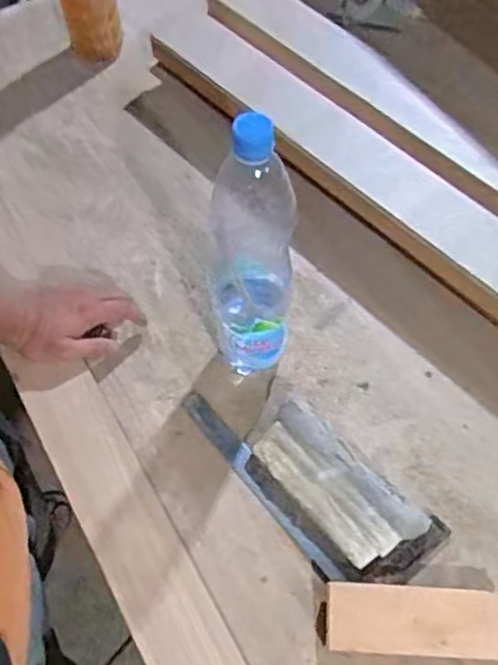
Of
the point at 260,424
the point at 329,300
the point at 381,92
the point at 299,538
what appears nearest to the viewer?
the point at 299,538

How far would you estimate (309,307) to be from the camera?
81.5cm

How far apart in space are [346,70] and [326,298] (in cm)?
39.7

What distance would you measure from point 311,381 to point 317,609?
0.868 ft

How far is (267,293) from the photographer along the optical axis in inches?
29.38

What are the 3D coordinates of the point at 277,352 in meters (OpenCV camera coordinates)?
(0.032, 0.024, 0.718)

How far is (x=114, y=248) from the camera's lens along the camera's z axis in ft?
2.91

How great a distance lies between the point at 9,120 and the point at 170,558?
30.33 inches

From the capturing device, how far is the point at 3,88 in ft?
3.56

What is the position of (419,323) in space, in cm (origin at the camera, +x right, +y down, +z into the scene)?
(22.7, -1.0, 85.2)

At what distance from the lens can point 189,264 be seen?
85.4cm

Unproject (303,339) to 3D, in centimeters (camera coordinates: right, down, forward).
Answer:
(6.9, 1.0, 80.4)

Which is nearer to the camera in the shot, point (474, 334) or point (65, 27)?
point (474, 334)

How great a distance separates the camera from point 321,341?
0.80 metres

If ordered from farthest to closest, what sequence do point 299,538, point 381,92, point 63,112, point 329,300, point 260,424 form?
1. point 63,112
2. point 381,92
3. point 329,300
4. point 260,424
5. point 299,538

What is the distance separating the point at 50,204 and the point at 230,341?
1.355ft

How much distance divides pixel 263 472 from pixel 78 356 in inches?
9.81

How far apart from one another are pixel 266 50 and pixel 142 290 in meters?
0.44

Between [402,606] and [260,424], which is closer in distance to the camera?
[402,606]

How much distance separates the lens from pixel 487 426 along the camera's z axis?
2.399 feet

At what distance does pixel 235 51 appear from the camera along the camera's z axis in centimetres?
106.2

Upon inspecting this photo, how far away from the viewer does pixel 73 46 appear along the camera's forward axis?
1111 mm

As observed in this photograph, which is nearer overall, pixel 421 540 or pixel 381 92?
pixel 421 540
